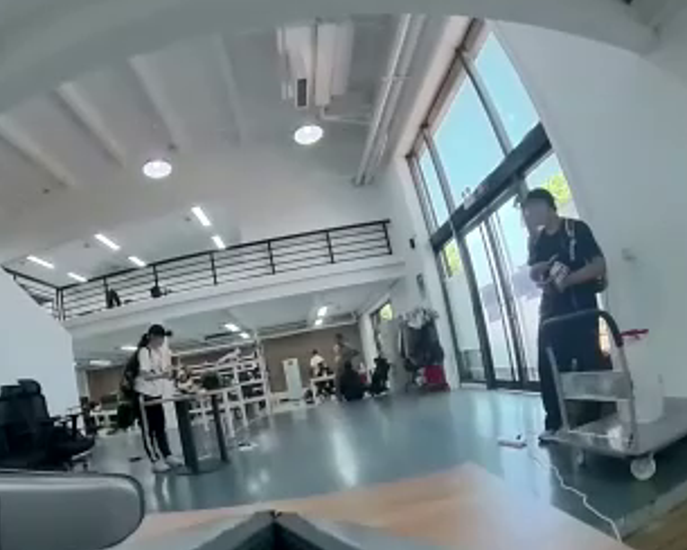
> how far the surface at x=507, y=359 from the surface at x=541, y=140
2.70 m
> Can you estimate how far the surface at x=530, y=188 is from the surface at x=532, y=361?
1.99 m
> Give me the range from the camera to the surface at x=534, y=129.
3.38 m
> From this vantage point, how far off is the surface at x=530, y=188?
3.74 m
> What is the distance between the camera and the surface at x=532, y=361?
3.92 m
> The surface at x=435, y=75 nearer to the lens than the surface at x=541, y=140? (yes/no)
No
